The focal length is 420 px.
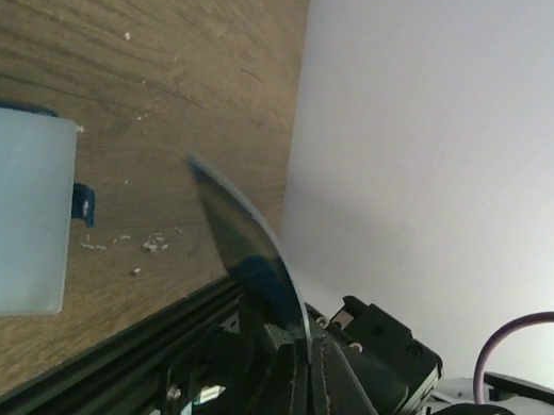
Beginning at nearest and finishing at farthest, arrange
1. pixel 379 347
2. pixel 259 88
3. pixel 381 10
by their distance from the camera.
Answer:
pixel 379 347 → pixel 259 88 → pixel 381 10

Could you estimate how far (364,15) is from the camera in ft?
2.350

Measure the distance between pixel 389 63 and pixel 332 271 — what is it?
0.383m

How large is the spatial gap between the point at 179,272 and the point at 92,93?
0.661 ft

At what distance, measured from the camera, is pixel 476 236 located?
0.689m

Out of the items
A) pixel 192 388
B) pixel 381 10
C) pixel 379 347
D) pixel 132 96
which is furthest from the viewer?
pixel 381 10

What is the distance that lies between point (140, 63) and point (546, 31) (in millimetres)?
642

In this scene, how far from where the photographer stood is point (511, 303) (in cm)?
68.2

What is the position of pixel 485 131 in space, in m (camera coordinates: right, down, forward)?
(0.347, -0.127, 0.671)

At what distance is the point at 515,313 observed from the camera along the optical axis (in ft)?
2.239

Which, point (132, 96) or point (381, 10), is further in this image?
point (381, 10)

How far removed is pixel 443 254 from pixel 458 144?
0.630 ft

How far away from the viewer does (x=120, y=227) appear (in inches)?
12.85

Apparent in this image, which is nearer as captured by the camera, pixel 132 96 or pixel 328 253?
pixel 132 96

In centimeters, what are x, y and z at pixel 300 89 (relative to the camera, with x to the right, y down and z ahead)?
(4.4, -21.2, 75.5)

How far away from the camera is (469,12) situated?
2.189 feet

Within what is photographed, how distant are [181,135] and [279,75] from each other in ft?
0.897

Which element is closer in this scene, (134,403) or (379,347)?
(379,347)

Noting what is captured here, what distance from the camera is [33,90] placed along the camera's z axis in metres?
0.237

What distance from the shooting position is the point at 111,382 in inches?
13.44

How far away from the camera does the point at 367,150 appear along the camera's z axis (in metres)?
0.729

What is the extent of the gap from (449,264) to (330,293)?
21.7cm

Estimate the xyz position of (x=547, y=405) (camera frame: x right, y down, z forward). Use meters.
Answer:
(0.272, 0.201, 0.395)
